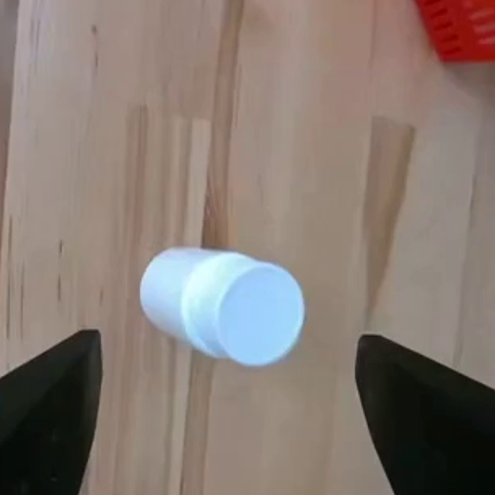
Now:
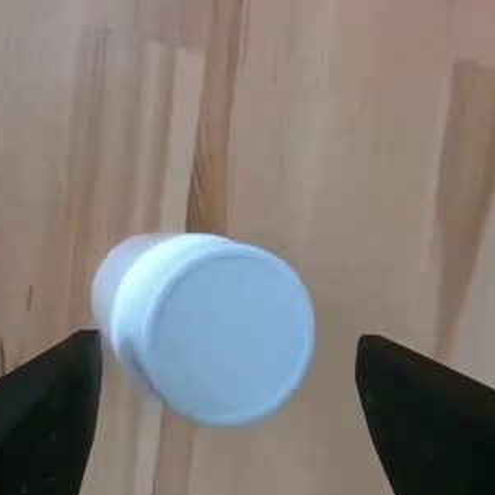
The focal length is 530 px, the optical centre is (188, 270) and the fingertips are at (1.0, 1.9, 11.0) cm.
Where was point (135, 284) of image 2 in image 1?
[200, 292]
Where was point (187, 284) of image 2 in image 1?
[234, 292]
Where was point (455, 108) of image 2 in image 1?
[373, 150]
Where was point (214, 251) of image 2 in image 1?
[248, 270]
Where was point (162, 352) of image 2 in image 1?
[224, 337]
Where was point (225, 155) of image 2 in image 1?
[226, 189]
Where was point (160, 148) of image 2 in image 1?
[183, 188]
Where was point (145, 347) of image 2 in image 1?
[218, 328]
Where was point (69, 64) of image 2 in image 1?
[122, 133]
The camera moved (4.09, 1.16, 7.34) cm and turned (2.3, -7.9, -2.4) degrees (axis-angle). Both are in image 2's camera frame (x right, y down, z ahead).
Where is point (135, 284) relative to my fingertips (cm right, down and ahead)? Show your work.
In image 1: (200, 292)
Lens distortion: small
With the camera's turn undone = (200, 292) rotated by (-2.3, 7.9, 2.4) degrees = (273, 316)
Disparity in x = 273 - 135 = 138 px
Pixels from centre = 273 - 188 = 85 px
Depth = (focal length * move right - pixels from centre * move ahead) / disparity = (530 * 4.09 - 85 * 7.34) / 138 = (2167.7 - 623.9) / 138 = 1543.8 / 138 = 11.2 cm
Right of the camera = (x - centre x) * depth / focal length = (135 - 188) * 11.2 / 530 = -1.1 cm
Down from the camera = (y - centre y) * depth / focal length = (284 - 270) * 11.2 / 530 = 0.3 cm
From the fingertips = (right, down, depth) - fingertips = (-1.1, 0.3, 11.2) - (1.0, 1.9, 11.0) = (-2.1, -1.6, 0.2) cm
If I closed now, would that point be between the fingertips? maybe
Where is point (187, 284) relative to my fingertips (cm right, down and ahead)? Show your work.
In image 1: (234, 292)
Lens distortion: small
With the camera's turn undone = (234, 292) rotated by (-2.3, 7.9, 2.4) degrees = (308, 318)
Disparity in x = 308 - 187 = 121 px
Pixels from centre = 308 - 188 = 120 px
Depth = (focal length * move right - pixels from centre * move ahead) / disparity = (530 * 4.09 - 120 * 7.34) / 121 = (2167.7 - 880.8) / 121 = 1286.9 / 121 = 10.6 cm
Right of the camera = (x - centre x) * depth / focal length = (187 - 188) * 10.6 / 530 = 0.0 cm
Down from the camera = (y - centre y) * depth / focal length = (284 - 270) * 10.6 / 530 = 0.3 cm
From the fingertips = (right, down, depth) - fingertips = (0.0, 0.3, 10.6) - (1.0, 1.9, 11.0) = (-1.0, -1.6, -0.4) cm
If I closed now, would that point be between the fingertips? maybe
